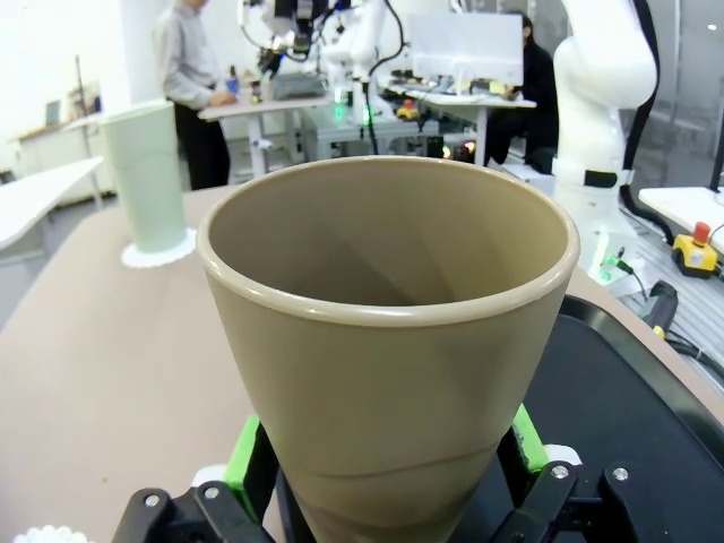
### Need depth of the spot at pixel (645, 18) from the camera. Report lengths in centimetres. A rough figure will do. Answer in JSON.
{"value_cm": 37}

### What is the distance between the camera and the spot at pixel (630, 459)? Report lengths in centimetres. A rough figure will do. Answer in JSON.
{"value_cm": 19}

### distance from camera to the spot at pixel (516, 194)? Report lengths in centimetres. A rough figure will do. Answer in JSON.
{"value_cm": 10}

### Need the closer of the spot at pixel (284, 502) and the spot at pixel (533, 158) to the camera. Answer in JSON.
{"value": "spot at pixel (284, 502)"}

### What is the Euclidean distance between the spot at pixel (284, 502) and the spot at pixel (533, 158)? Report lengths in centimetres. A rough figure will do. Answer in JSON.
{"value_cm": 215}

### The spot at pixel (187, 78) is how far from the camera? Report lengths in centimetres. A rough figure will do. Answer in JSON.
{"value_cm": 159}

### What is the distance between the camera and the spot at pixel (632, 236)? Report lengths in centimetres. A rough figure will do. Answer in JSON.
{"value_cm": 60}

